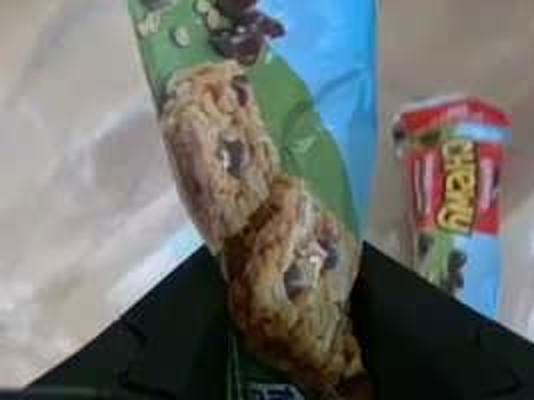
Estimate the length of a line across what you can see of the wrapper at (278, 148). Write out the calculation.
Physical span: about 3.0 cm
Edges: (169, 151), (373, 147)
Span in the image = sqrt((373 - 169)^2 + (151 - 147)^2) = 204 px
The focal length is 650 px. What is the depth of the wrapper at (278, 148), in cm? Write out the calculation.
Distance = focal length * physical span / span in the image = 650 * 3.0 / 204 = 9.6 cm
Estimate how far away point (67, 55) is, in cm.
27.5
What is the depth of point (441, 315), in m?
0.076
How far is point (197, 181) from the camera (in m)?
0.095
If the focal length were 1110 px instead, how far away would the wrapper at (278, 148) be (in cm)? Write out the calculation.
Distance = focal length * physical span / span in the image = 1110 * 3.0 / 204 = 16.3 cm
